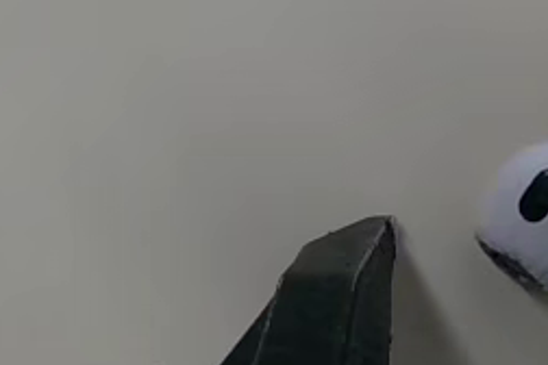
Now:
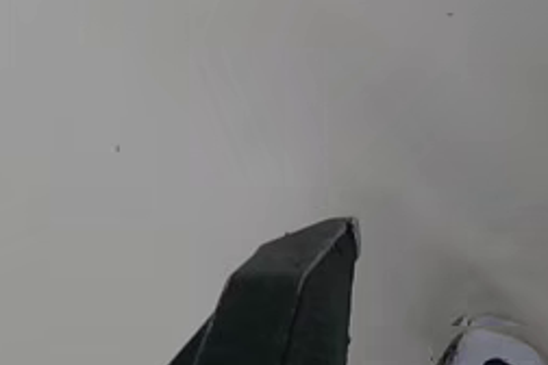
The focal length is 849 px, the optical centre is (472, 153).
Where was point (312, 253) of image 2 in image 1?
on the gripper
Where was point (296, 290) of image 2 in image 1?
on the gripper
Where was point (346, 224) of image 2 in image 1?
on the gripper
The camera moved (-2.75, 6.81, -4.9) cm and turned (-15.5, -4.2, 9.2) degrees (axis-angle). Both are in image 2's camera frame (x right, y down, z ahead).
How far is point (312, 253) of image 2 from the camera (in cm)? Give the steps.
Match in image 1: it moves with the camera, so can't triangulate
Depth by eye ~ 8.4 cm
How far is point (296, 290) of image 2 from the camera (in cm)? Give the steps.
Match in image 1: it moves with the camera, so can't triangulate
Depth by eye ~ 7.5 cm
